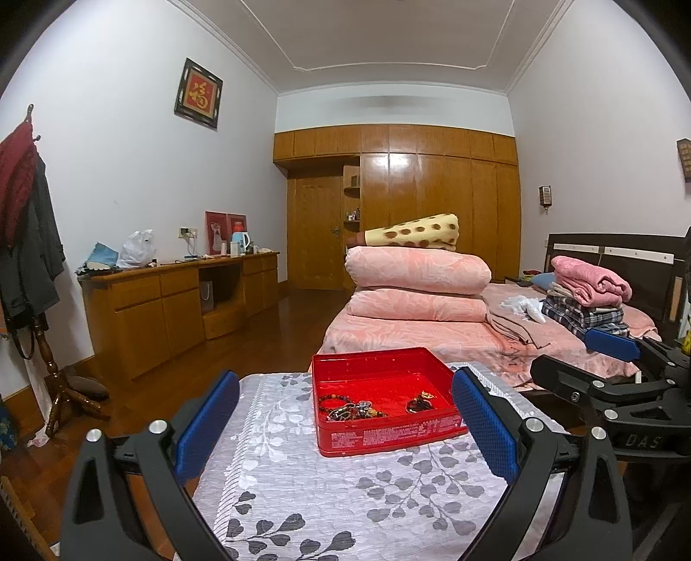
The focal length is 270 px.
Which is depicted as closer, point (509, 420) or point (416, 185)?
point (509, 420)

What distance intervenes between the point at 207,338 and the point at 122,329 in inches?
31.03

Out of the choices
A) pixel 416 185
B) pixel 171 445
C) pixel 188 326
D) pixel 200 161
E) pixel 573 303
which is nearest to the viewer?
pixel 171 445

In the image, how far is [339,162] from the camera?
3631 millimetres

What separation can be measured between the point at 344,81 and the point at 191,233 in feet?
10.22

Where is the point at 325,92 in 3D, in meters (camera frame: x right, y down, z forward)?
(-0.305, -3.097, 3.197)

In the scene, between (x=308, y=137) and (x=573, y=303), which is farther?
(x=308, y=137)

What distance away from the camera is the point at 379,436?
0.33 m

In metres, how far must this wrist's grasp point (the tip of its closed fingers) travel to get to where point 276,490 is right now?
0.26

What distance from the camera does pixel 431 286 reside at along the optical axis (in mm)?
1093

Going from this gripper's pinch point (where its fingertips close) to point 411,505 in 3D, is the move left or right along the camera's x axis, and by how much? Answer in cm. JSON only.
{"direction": "right", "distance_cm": 7.8}

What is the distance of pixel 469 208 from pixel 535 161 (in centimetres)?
119.8

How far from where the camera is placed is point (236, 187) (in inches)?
108.55

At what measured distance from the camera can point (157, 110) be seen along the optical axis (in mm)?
1376

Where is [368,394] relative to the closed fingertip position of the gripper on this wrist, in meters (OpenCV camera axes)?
(0.046, 0.164, 0.370)

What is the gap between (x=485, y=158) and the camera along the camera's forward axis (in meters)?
2.98

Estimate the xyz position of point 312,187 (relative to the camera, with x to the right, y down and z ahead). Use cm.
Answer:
(-52.9, -169.4, 396.5)

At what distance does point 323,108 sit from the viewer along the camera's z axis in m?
3.26

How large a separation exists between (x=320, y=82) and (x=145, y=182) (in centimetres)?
302.8

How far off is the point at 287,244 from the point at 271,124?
1977mm

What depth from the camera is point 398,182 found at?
3.29 meters

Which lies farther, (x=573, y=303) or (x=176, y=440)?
(x=573, y=303)

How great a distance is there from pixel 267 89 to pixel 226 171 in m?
1.70

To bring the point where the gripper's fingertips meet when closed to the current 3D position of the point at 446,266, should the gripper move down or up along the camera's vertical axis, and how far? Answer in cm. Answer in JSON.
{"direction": "up", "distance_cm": 15.2}

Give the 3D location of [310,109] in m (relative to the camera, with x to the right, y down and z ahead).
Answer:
(-0.537, -2.802, 3.292)

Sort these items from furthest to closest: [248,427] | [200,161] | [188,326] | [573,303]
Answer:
1. [200,161]
2. [188,326]
3. [573,303]
4. [248,427]

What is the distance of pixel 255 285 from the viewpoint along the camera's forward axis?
2.54 meters
